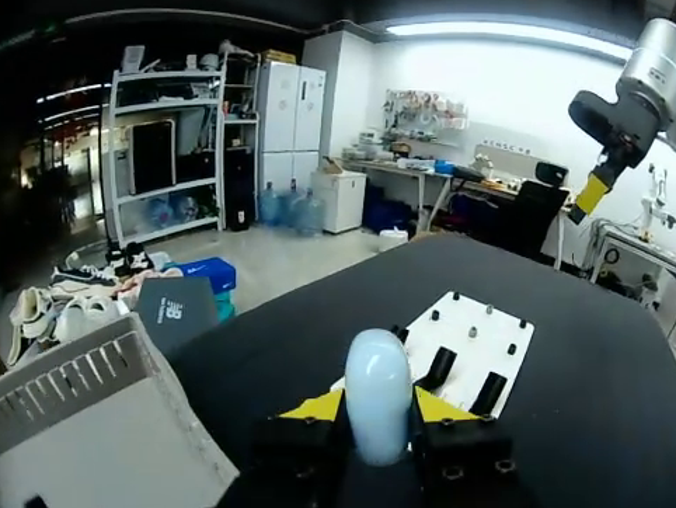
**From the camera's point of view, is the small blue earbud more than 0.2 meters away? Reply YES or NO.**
Not visible

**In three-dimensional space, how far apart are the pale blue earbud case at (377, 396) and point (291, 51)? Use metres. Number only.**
4.59

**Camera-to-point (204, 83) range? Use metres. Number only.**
2.54

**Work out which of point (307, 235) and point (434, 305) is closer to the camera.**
point (434, 305)

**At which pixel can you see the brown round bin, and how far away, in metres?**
Not in the image

